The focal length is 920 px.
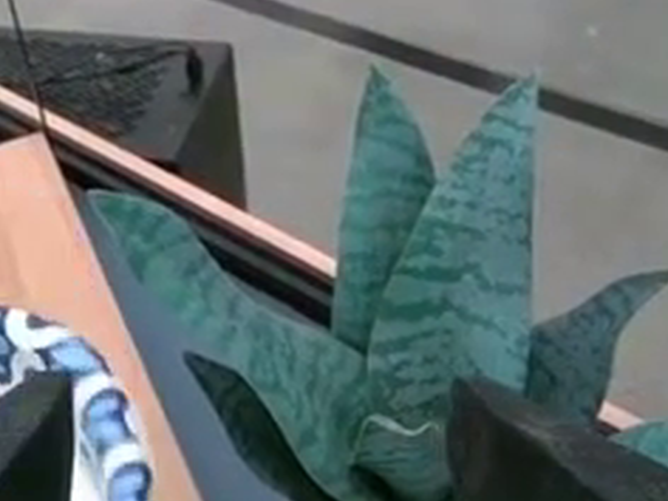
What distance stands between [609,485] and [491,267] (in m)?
0.24

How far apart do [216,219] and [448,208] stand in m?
0.29

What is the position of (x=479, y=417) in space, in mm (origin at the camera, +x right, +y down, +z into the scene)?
(15, 17, 100)

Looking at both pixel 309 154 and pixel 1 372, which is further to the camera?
pixel 309 154

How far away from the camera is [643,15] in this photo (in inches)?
90.94

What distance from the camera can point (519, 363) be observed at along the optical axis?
1.046 feet

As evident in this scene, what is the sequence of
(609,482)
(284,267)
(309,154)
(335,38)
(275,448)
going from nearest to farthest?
(609,482), (275,448), (284,267), (309,154), (335,38)

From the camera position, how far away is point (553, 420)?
0.10 meters

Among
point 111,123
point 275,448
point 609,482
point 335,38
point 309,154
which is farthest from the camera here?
point 335,38

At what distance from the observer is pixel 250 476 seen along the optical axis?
0.46 meters

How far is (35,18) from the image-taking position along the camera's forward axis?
7.988ft

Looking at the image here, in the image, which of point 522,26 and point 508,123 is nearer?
point 508,123

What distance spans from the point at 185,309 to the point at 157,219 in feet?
0.09

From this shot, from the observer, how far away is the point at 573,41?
2.24 m

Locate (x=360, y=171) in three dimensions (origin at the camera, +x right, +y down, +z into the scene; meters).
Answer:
(0.008, -0.028, 0.338)

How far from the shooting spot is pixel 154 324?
1.748 ft

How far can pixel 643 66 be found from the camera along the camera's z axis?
7.095 feet

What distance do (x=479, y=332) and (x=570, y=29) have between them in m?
2.10

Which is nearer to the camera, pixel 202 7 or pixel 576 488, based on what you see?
pixel 576 488

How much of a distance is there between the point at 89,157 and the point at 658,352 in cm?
117.3

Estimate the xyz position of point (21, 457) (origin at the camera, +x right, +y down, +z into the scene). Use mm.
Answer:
(-28, 19, 80)

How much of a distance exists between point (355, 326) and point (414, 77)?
1.88 metres

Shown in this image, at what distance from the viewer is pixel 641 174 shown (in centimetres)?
189.5
